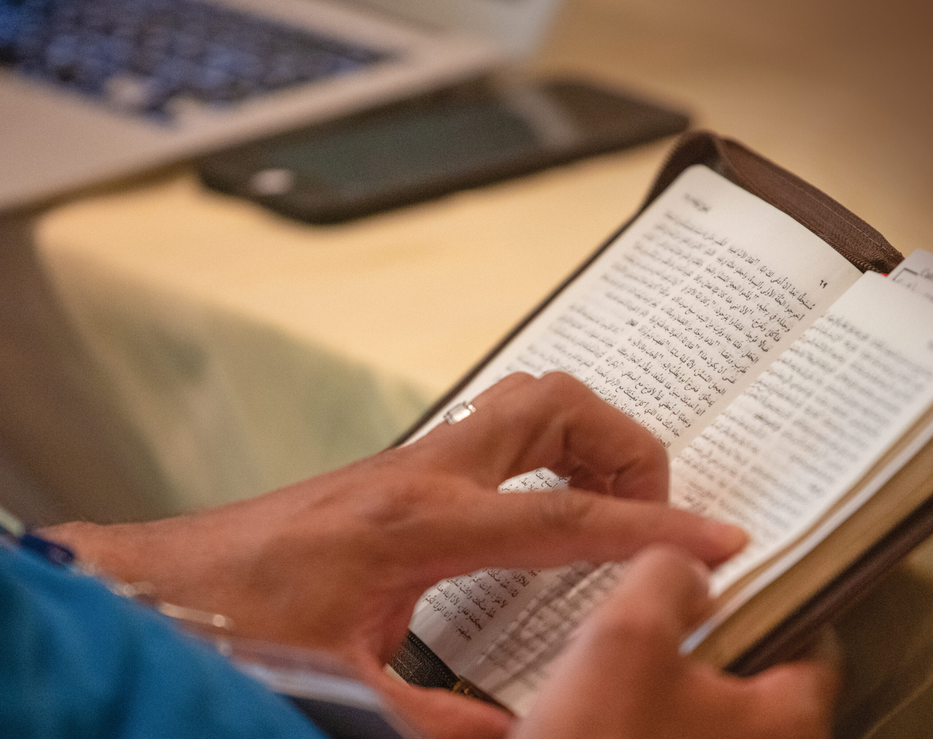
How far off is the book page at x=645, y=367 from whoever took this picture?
0.369 meters.
